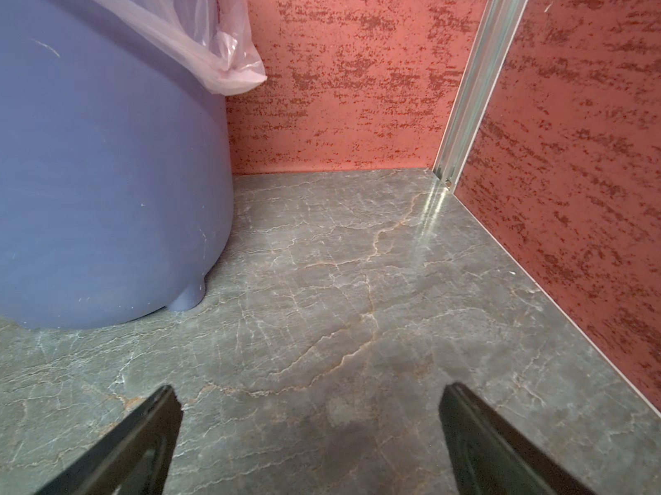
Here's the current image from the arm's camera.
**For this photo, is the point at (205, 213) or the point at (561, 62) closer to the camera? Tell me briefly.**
The point at (205, 213) is in front.

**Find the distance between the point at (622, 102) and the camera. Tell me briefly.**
Close to 272 mm.

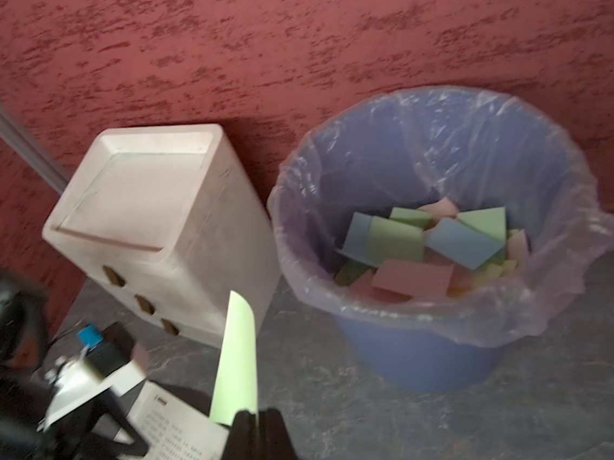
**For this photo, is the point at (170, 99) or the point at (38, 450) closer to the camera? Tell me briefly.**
The point at (38, 450) is in front.

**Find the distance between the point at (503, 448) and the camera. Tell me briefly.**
Close to 449 mm.

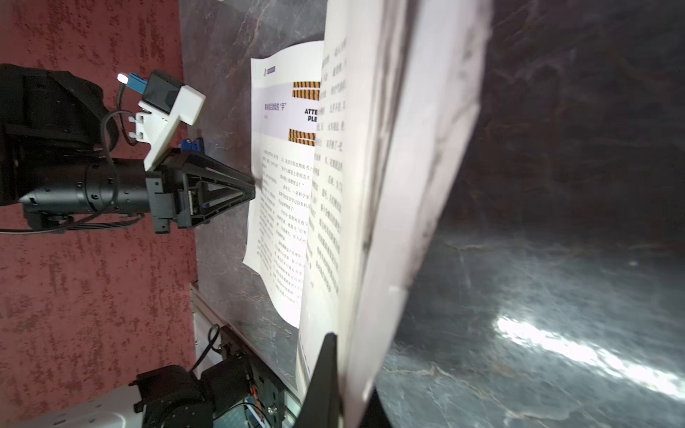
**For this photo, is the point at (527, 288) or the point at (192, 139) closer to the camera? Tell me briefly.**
The point at (527, 288) is in front.

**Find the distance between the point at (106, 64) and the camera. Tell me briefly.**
Close to 485 mm.

